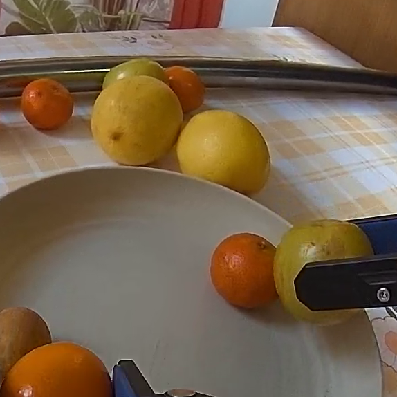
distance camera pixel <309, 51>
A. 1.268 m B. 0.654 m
B. 0.654 m
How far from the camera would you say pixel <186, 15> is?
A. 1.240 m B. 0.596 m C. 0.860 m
C. 0.860 m
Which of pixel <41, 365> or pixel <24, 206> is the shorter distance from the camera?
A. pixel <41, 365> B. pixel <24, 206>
A. pixel <41, 365>
